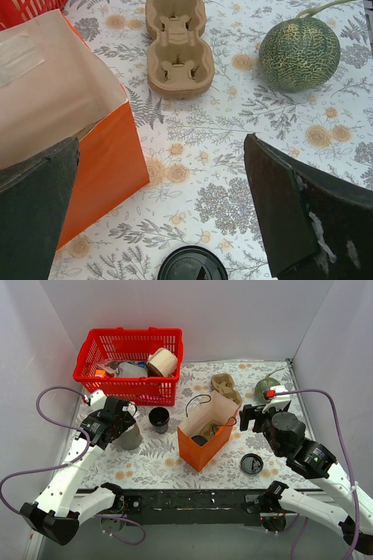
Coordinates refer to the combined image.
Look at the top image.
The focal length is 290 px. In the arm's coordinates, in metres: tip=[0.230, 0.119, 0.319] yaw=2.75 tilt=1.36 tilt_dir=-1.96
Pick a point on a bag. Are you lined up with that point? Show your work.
Bag: pixel (100, 149)
Going straight down, the gripper lands at: (166, 220)
Gap right in the image ≈ -0.049 m
Gap up in the image ≈ 0.025 m
Image right, in the arm's axes = (cos(yaw), sin(yaw)) = (cos(2.75), sin(2.75)) = (-0.924, 0.382)
Image up, in the arm's axes = (-sin(yaw), cos(yaw)) = (-0.382, -0.924)
Move = gap right × image right + gap up × image up = -0.049 × (-0.924, 0.382) + 0.025 × (-0.382, -0.924) = (0.036, -0.042) m
Target = tip + move = (0.230, 0.119) + (0.036, -0.042) = (0.266, 0.077) m
Distance to move = √(0.036² + (-0.042)²) = 0.055 m
Lined up (within 0.02 m)? 0.055 ≥ 0.02, so no
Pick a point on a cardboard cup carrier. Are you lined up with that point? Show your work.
Cardboard cup carrier: pixel (177, 47)
Going straight down, the gripper lands at: (166, 220)
Gap right in the image ≈ 0.020 m
Gap up in the image ≈ 0.265 m
Image right, in the arm's axes = (cos(yaw), sin(yaw)) = (cos(2.75), sin(2.75)) = (-0.924, 0.382)
Image up, in the arm's axes = (-sin(yaw), cos(yaw)) = (-0.382, -0.924)
Move = gap right × image right + gap up × image up = 0.020 × (-0.924, 0.382) + 0.265 × (-0.382, -0.924) = (-0.120, -0.237) m
Target = tip + move = (0.230, 0.119) + (-0.120, -0.237) = (0.110, -0.118) m
Distance to move = √((-0.120)² + (-0.237)²) = 0.266 m
Lined up (within 0.02 m)? 0.266 ≥ 0.02, so no
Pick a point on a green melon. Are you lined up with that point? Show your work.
Green melon: pixel (299, 53)
Going straight down, the gripper lands at: (166, 220)
Gap right in the image ≈ 0.194 m
Gap up in the image ≈ 0.213 m
Image right, in the arm's axes = (cos(yaw), sin(yaw)) = (cos(2.75), sin(2.75)) = (-0.924, 0.382)
Image up, in the arm's axes = (-sin(yaw), cos(yaw)) = (-0.382, -0.924)
Move = gap right × image right + gap up × image up = 0.194 × (-0.924, 0.382) + 0.213 × (-0.382, -0.924) = (-0.261, -0.123) m
Target = tip + move = (0.230, 0.119) + (-0.261, -0.123) = (-0.031, -0.004) m
Distance to move = √((-0.261)² + (-0.123)²) = 0.289 m
Lined up (within 0.02 m)? 0.289 ≥ 0.02, so no
